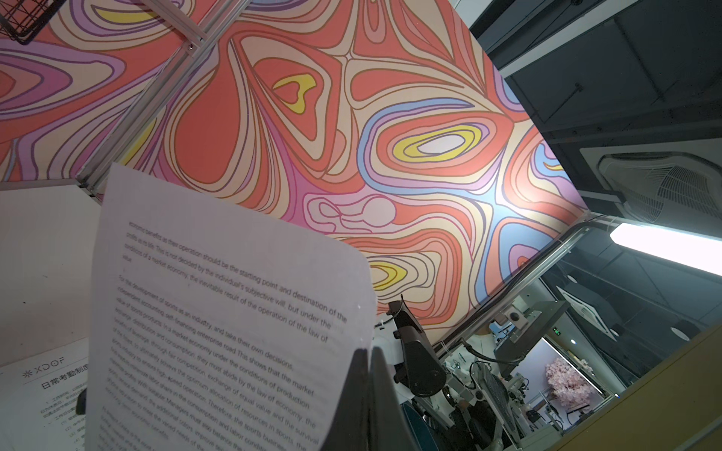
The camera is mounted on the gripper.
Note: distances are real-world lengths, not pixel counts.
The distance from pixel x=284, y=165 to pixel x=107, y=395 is 603 mm.
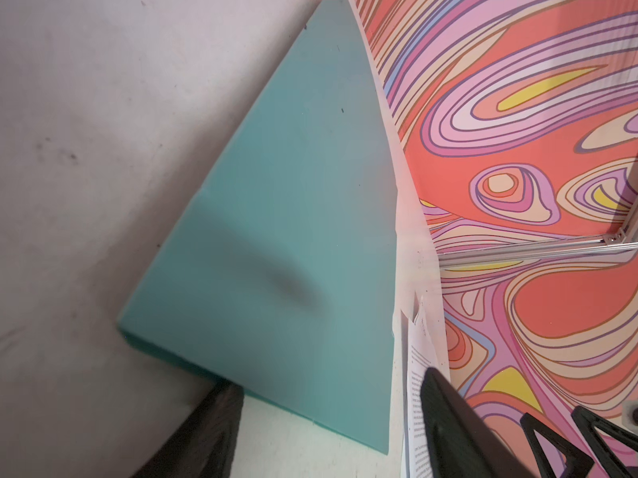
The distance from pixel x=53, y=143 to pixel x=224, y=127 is 56 mm.
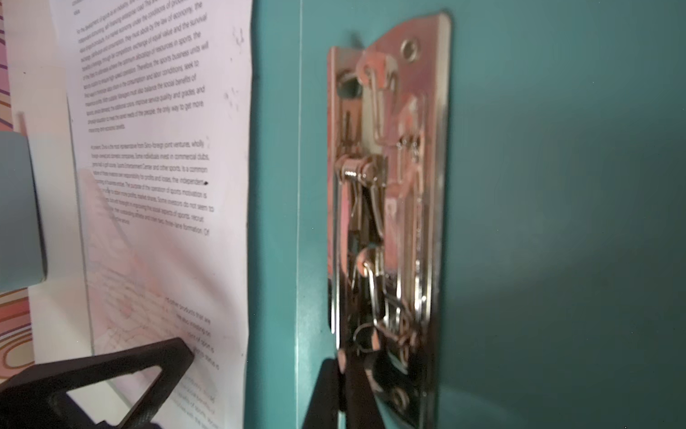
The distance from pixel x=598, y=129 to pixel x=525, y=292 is 36 mm.
